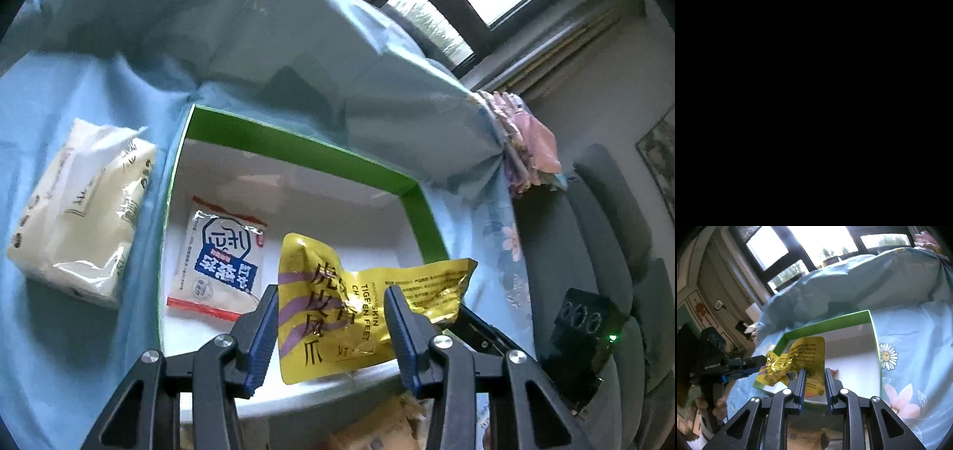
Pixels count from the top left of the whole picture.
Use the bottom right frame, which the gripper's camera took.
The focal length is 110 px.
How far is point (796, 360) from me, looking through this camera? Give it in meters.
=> 0.125 m
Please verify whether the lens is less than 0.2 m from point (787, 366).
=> yes
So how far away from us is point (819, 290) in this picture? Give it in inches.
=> 16.5 in
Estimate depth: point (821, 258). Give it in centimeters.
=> 85.0 cm
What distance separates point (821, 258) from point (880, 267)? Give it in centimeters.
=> 87.3 cm
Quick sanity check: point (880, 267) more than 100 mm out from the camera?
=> yes
